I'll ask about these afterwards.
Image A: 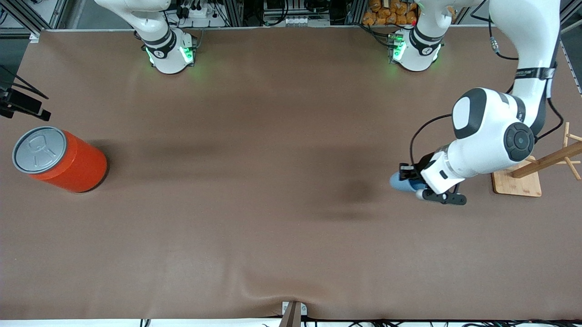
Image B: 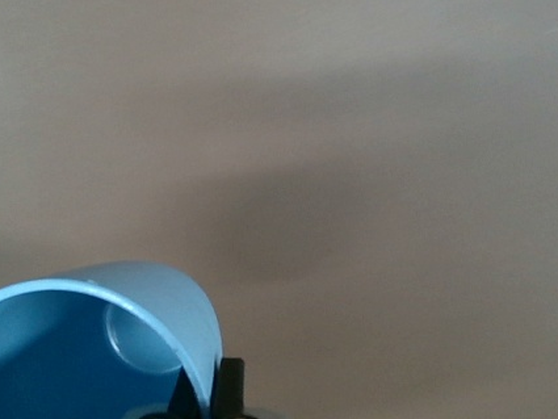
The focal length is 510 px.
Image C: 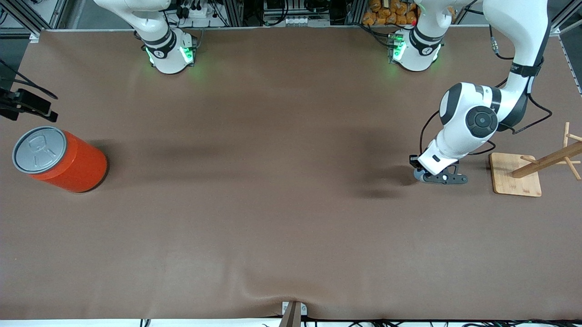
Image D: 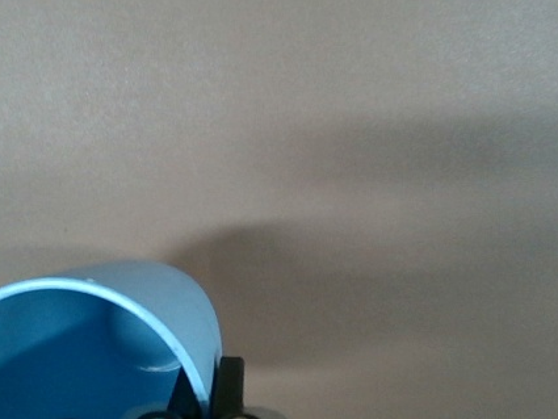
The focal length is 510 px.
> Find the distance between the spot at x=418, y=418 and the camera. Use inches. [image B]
around 17.9 inches
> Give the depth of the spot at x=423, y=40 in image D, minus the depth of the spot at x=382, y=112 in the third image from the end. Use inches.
-5.4 inches
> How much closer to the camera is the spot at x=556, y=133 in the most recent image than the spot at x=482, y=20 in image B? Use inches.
5.4 inches
